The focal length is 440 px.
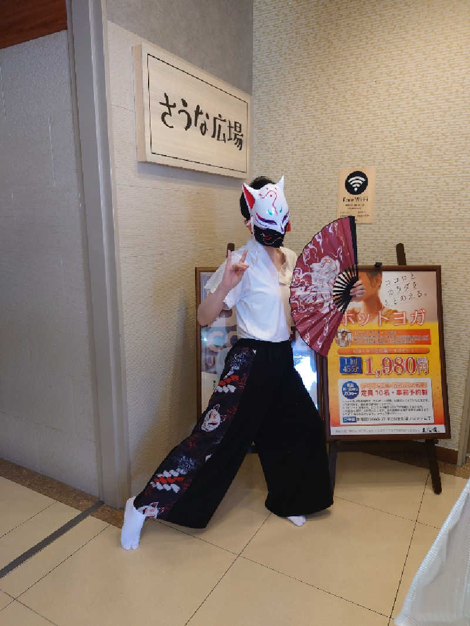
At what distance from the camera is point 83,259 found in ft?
6.28

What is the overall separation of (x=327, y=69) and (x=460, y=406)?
197cm

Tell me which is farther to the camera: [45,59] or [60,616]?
[45,59]

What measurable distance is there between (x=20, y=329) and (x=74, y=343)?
390mm

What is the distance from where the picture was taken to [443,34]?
2.13 meters

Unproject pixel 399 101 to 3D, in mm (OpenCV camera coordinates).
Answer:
(845, -1089, 2279)

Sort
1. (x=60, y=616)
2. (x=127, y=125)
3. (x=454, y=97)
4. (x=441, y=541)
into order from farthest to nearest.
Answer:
(x=454, y=97) > (x=127, y=125) > (x=60, y=616) > (x=441, y=541)

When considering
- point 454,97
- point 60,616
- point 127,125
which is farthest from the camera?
point 454,97

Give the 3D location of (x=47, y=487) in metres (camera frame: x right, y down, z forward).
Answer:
(-0.93, 0.87, 2.21)

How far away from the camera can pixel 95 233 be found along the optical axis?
181cm

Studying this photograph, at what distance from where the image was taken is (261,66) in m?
2.59

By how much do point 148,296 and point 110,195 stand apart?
1.57 ft

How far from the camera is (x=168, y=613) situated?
1.50 metres

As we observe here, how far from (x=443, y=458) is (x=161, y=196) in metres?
2.07

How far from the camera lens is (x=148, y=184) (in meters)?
1.96

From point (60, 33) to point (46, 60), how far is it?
122mm

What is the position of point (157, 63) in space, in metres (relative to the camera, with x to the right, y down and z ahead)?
(-0.32, -1.05, 1.85)

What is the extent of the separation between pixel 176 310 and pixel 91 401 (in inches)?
23.1

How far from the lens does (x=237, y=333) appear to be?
2.24 metres

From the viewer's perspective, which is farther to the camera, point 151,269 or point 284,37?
point 284,37

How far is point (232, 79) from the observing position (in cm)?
242

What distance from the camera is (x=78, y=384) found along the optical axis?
6.78 ft

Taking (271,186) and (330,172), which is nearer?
(271,186)
